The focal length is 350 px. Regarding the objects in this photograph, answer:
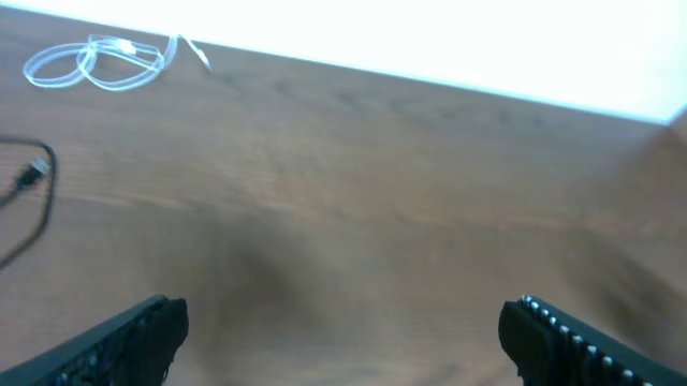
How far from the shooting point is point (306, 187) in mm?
454

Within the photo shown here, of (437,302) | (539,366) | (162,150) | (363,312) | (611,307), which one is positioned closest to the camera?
(539,366)

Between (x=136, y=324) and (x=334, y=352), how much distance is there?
0.958 feet

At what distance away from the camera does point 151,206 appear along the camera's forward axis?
38.1cm

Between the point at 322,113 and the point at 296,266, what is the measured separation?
271mm

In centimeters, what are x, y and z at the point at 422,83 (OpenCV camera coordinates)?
(15.2, -22.0, 69.2)

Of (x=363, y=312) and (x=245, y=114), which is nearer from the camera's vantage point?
(x=363, y=312)

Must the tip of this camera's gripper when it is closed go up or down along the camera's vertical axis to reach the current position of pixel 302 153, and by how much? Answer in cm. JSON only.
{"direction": "up", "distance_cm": 9.0}

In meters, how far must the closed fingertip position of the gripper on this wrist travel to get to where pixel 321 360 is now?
0.27

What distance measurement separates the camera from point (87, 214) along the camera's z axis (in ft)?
1.17

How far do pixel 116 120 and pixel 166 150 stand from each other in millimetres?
81

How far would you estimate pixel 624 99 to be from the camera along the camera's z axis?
2.653 ft

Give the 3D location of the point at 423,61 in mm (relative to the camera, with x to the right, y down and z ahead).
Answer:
(150, -255, 671)

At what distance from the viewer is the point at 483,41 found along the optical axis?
653 mm

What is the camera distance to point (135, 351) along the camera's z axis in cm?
7.2

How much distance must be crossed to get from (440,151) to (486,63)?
25.6cm

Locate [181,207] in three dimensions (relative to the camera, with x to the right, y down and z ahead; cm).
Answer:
(-18.3, 1.5, 38.9)

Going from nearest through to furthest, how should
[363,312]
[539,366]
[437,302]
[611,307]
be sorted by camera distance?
[539,366], [363,312], [437,302], [611,307]

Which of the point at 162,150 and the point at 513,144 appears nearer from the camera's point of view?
the point at 162,150

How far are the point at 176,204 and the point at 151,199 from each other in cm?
2.6

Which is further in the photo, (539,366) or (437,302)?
(437,302)

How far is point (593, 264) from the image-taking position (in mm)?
501

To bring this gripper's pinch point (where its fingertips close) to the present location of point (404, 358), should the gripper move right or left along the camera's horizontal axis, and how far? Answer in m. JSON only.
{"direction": "right", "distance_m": 0.060}

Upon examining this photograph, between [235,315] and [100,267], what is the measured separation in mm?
136

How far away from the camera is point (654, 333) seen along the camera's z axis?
0.45m

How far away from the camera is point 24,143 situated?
15.30 inches

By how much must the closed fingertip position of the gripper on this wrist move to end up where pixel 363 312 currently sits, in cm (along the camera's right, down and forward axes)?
(2.0, 9.2, 27.4)
